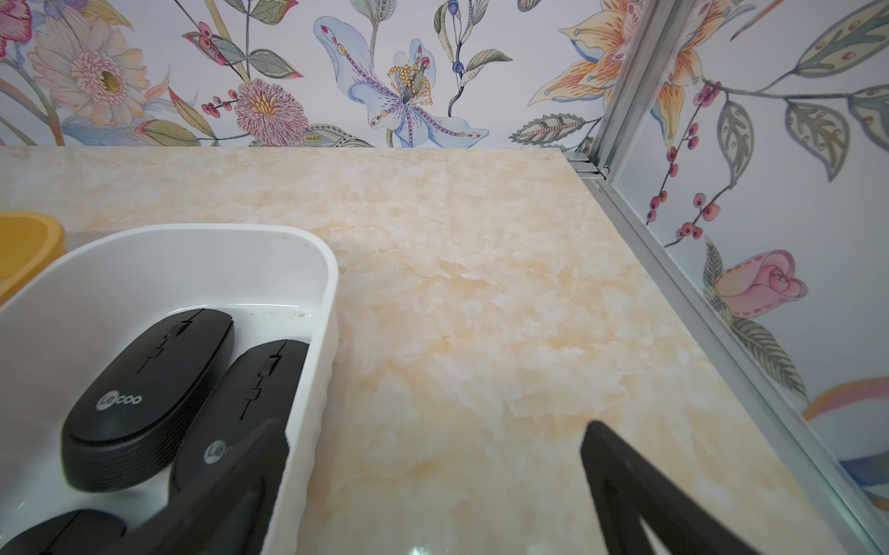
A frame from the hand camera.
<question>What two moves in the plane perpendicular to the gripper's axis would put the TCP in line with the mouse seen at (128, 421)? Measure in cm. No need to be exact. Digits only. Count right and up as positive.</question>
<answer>[-15, -4]</answer>
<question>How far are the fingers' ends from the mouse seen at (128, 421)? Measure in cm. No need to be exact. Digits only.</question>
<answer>16</answer>
